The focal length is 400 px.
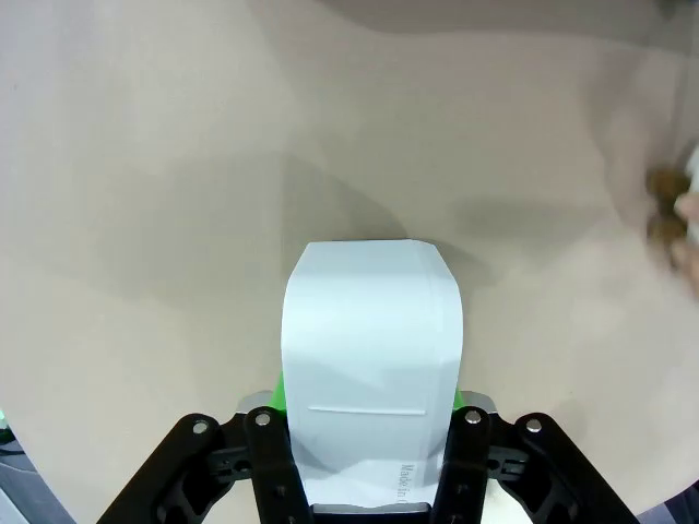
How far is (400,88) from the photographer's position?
0.135m

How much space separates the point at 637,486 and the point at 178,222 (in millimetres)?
340

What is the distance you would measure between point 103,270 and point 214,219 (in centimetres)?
6.3

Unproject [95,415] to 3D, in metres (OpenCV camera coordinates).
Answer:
(-0.147, 0.084, 0.186)

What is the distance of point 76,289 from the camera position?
0.162m

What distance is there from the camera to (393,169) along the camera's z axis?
145 mm

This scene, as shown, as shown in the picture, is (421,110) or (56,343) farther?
(56,343)

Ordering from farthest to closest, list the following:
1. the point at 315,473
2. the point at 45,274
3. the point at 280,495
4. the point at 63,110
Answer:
the point at 45,274 > the point at 63,110 > the point at 315,473 > the point at 280,495

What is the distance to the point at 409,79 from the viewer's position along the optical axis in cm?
13.4

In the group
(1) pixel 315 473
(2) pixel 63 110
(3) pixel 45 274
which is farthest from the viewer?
(3) pixel 45 274

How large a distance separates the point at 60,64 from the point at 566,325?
0.264 metres

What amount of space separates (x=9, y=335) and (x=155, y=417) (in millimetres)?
109

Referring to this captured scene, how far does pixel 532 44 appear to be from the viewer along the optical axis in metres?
0.128

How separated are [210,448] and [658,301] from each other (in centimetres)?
20.8

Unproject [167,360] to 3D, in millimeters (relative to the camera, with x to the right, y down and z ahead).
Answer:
(-87, 43, 172)

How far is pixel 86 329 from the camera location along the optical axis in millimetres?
168

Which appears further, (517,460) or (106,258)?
(106,258)

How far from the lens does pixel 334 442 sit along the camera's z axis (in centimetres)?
9.8

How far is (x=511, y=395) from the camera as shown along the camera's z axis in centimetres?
17.6

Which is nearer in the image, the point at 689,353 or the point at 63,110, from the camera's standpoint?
the point at 63,110

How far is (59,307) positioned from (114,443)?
89 millimetres

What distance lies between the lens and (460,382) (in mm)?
173

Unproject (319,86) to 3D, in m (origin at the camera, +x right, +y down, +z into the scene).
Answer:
(-0.011, -0.067, 0.136)
